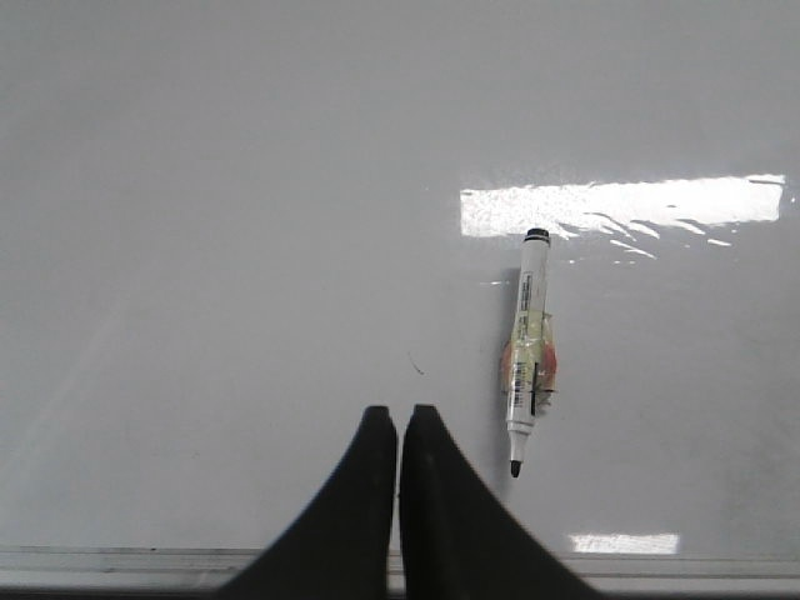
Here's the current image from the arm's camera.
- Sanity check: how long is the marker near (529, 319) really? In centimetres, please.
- 13.6 cm
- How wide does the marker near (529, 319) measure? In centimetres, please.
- 1.7 cm
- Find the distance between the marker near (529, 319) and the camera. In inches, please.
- 13.2 in
